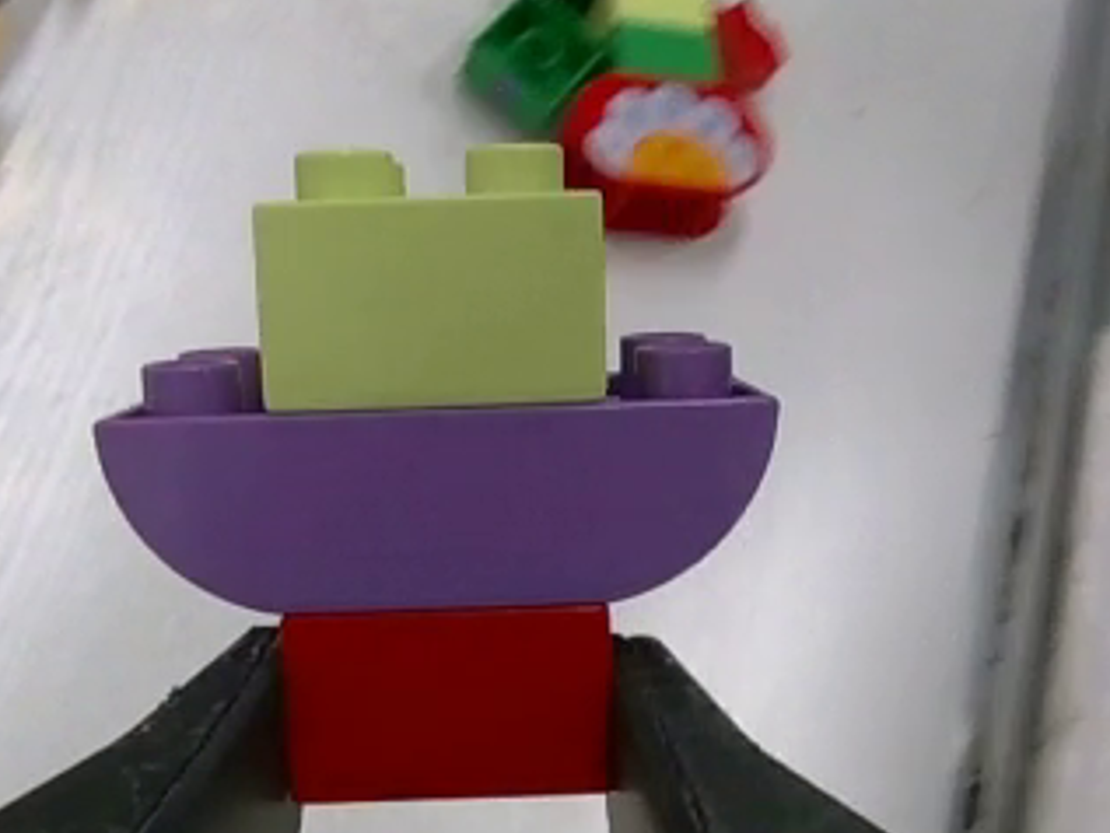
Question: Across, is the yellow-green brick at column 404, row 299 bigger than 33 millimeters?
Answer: No.

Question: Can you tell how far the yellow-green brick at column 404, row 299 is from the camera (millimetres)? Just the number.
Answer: 126

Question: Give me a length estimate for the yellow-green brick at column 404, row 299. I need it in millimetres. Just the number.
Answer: 32

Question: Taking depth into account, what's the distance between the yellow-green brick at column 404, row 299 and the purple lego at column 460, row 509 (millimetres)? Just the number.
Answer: 20

